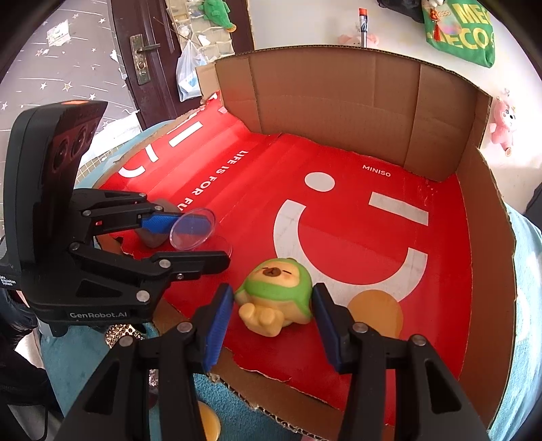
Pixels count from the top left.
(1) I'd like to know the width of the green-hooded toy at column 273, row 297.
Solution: It's about 43 mm across.
